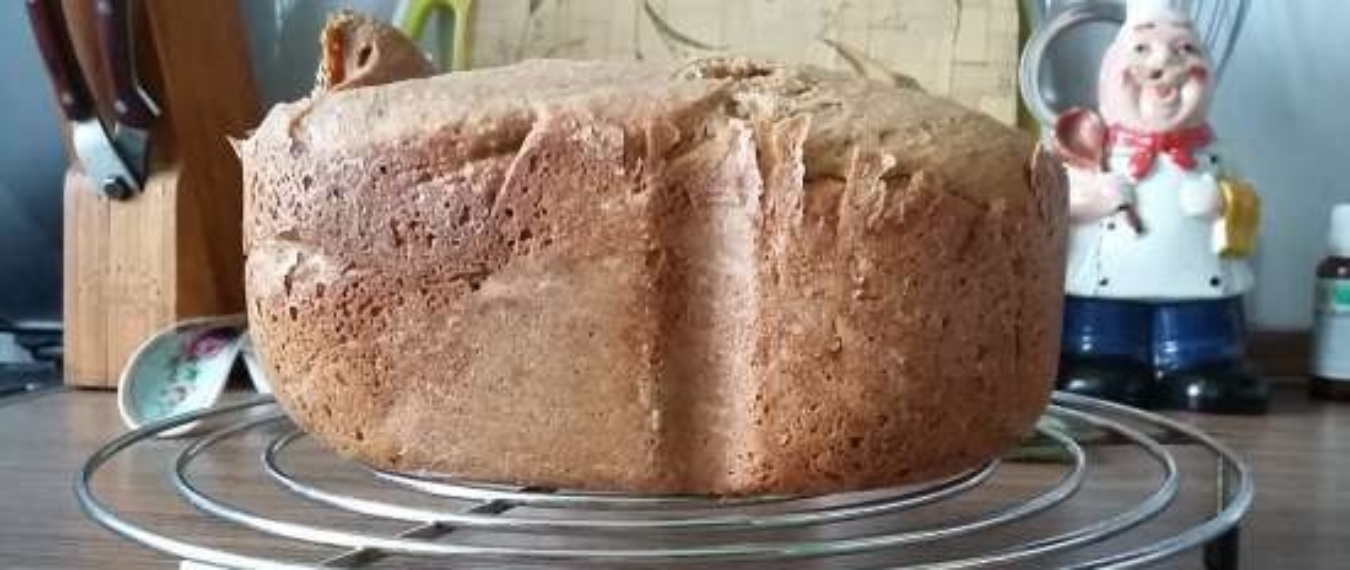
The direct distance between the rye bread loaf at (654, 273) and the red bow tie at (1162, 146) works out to 26.5 centimeters.
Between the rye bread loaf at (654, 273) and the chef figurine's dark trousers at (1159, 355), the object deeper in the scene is the chef figurine's dark trousers.
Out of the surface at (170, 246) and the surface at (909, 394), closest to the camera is the surface at (909, 394).
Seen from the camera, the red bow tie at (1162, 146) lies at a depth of 78.3 centimeters.
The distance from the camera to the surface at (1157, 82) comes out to 77.8 centimeters.
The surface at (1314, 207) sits 84.3 centimeters from the camera.
